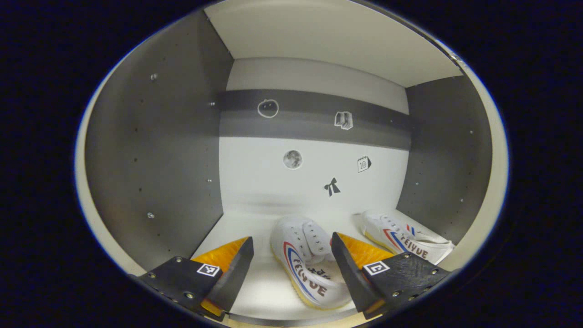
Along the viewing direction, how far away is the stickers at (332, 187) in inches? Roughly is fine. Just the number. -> 15
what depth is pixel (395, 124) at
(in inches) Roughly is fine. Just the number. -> 14
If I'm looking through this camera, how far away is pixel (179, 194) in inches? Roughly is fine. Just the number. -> 7
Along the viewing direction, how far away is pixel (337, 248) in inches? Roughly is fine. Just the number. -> 5
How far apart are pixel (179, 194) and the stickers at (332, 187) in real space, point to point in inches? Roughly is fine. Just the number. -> 14
